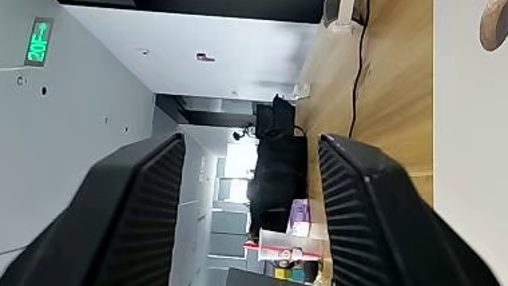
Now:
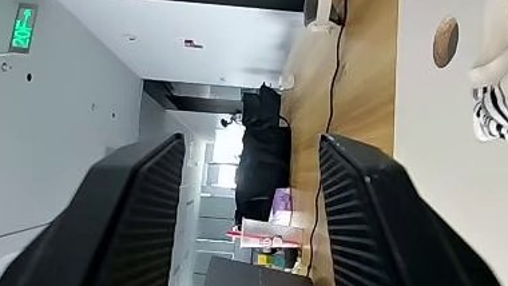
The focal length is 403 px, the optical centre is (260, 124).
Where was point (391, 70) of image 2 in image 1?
[425, 62]
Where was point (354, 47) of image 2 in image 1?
[379, 46]
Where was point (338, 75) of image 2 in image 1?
[362, 76]
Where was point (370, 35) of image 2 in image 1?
[397, 32]
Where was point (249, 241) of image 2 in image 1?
[267, 253]
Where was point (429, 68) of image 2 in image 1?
[476, 53]
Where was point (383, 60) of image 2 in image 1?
[414, 54]
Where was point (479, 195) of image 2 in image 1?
out of view
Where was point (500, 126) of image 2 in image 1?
out of view
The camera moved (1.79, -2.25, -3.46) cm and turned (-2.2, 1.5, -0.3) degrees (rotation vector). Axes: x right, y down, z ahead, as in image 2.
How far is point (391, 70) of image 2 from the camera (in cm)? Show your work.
Match in image 1: (425, 62)
Lens distortion: small
Corrected for the turn = (425, 62) rotated by (2.2, -1.5, 0.3) degrees = (414, 48)
Parallax in x = 414 − 391 = 23 px
Pixels from centre = 414 − 260 = 154 px
Depth = (focal length × move right − pixels from centre × move ahead) / parallax = (403 × 1.79 − 154 × (-3.46)) / 23 = (721.37 − (-532.84)) / 23 = 1254.21 / 23 = 54.5 cm
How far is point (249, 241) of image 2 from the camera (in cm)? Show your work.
Match in image 1: (267, 253)
Lens distortion: small
Corrected for the turn = (267, 253) rotated by (2.2, -1.5, 0.3) degrees = (256, 236)
Parallax in x = 256 − 249 = 7 px, too small to triangulate
Depth ≈ 112.0 cm
